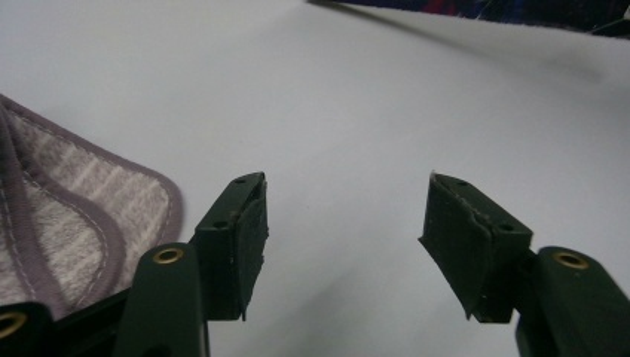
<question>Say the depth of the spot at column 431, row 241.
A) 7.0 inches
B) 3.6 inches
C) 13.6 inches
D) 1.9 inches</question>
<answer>B)</answer>
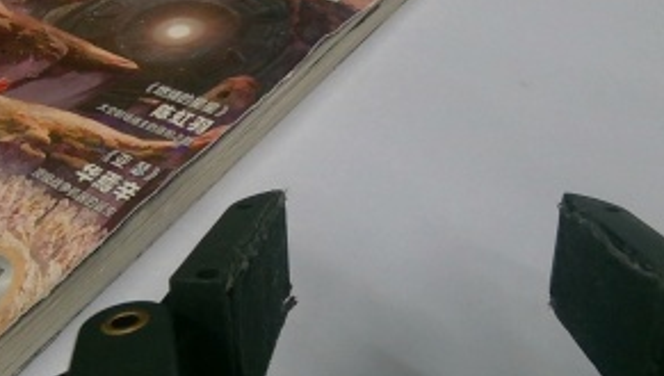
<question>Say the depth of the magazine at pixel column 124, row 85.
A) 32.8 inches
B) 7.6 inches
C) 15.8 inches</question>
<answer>B)</answer>
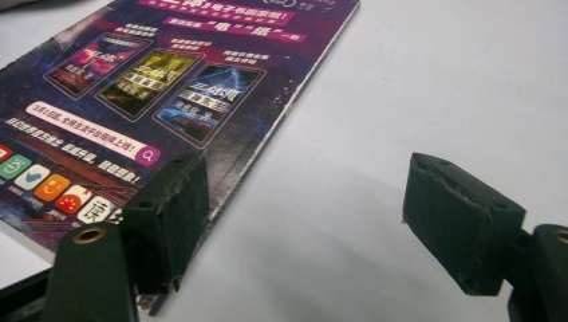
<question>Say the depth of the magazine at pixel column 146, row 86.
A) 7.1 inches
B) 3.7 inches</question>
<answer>A)</answer>
